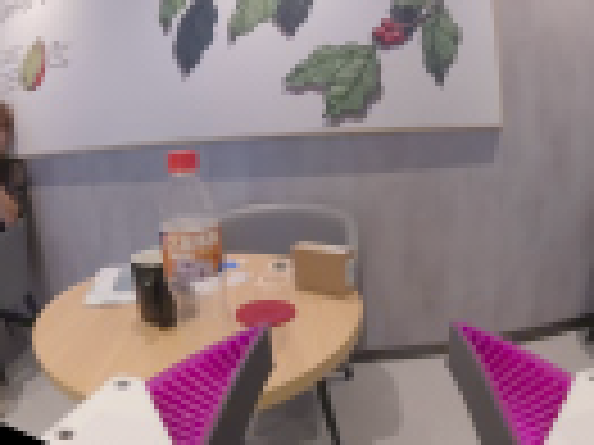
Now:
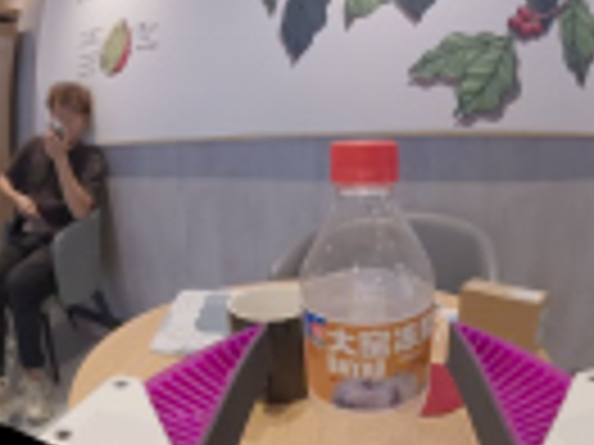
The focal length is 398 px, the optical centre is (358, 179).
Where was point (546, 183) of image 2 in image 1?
[410, 173]
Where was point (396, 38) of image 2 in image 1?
[273, 52]
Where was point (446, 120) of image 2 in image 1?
[316, 121]
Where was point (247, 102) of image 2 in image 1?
[146, 113]
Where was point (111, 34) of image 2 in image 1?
[29, 52]
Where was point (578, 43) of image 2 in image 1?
[437, 48]
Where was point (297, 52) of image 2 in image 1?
[187, 67]
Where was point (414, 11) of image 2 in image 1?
[289, 27]
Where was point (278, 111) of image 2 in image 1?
[173, 120]
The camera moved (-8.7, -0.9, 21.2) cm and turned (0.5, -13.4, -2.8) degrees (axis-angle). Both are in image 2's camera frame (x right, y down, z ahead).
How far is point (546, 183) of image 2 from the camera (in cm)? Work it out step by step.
Match in image 1: (410, 173)
Lens distortion: too large to triangulate
Depth ~ 129.3 cm
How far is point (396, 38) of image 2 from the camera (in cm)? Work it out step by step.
Match in image 1: (273, 52)
Lens distortion: too large to triangulate
Depth ~ 129.5 cm
